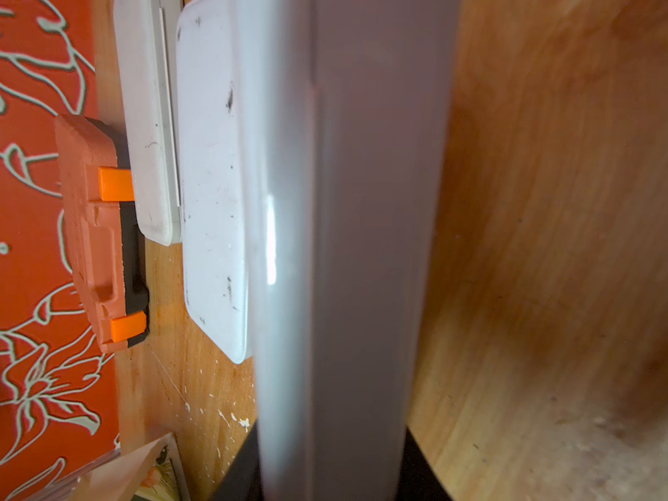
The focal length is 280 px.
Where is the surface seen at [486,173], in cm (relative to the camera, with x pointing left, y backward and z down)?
(-5.4, -9.9, -2.5)

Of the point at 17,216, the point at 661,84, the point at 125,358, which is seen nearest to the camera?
the point at 661,84

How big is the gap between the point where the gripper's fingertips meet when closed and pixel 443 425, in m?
0.061

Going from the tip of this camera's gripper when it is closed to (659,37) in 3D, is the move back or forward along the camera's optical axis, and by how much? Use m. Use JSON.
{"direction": "back", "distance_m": 0.026}

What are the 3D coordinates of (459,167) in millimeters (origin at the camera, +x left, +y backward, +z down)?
(-47, -105, -29)

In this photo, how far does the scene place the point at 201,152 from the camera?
0.171m

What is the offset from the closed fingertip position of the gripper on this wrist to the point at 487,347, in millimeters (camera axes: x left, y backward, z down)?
(-59, -12, -14)

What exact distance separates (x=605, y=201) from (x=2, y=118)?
0.677 m

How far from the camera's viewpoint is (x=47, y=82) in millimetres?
420

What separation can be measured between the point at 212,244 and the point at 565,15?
0.185 m

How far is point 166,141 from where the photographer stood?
8.65 inches

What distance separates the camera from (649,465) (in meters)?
0.085

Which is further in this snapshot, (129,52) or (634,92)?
(129,52)

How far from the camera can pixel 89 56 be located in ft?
1.436

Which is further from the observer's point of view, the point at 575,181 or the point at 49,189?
the point at 49,189

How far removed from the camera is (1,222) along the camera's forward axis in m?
0.443

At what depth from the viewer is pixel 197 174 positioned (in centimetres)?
17.8

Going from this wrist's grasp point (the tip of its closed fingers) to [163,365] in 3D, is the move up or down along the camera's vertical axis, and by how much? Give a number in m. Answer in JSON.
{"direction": "down", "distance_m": 0.101}

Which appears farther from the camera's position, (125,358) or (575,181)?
(125,358)

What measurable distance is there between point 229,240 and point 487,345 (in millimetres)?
137

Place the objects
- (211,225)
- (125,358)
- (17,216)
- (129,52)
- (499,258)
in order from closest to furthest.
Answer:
(499,258), (211,225), (129,52), (17,216), (125,358)

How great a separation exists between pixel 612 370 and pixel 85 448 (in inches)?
41.29

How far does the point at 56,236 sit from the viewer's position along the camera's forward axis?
498 millimetres

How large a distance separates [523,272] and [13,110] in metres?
0.661

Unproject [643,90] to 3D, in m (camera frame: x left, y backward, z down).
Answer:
(-0.081, -0.073, -0.039)

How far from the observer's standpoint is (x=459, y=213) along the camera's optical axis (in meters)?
0.107
